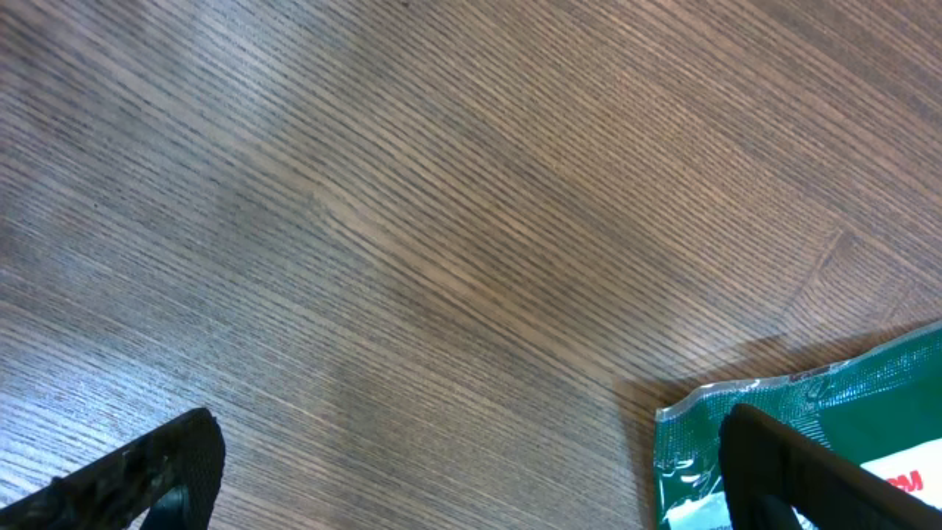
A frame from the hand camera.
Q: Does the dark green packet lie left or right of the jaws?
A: Right
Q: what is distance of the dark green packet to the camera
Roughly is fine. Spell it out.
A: Seventeen centimetres
